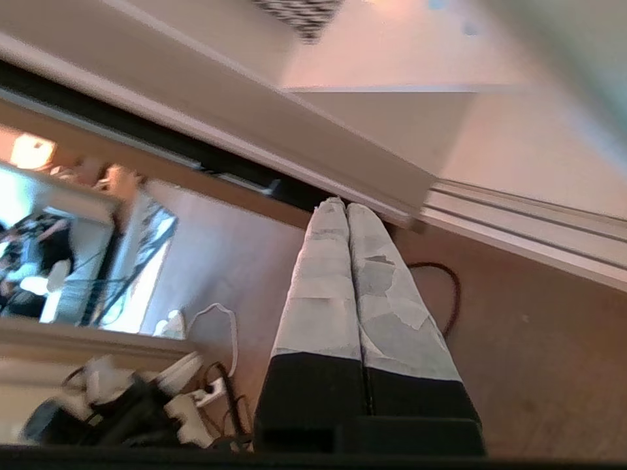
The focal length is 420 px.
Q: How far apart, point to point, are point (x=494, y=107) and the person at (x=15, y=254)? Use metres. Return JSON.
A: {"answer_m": 3.789}
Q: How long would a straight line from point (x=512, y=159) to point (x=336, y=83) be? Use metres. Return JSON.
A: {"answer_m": 0.448}
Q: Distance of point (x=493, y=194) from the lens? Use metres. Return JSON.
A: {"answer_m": 0.876}
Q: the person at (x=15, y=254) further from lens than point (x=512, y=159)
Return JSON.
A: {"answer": true}
